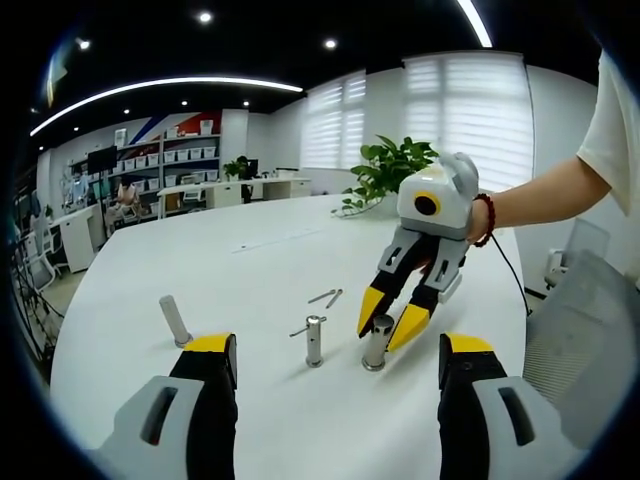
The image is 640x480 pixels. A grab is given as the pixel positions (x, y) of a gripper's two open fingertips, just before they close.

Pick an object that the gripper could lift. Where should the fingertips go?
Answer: [[295, 336], [336, 343]]

